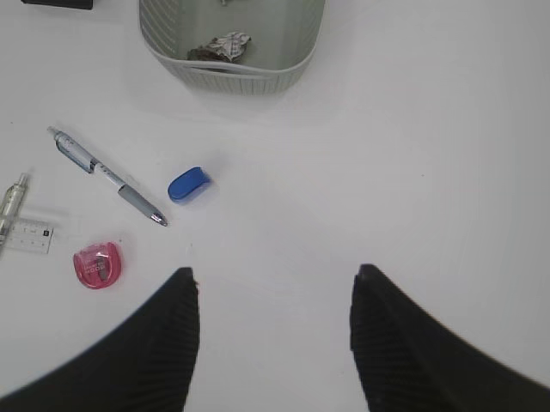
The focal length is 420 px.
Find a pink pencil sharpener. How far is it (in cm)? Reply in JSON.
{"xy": [98, 266], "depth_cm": 39.1}
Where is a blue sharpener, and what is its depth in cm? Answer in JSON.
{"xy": [193, 178], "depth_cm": 38.9}
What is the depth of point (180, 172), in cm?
42.1
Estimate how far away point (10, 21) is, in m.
0.436
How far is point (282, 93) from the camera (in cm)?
43.6
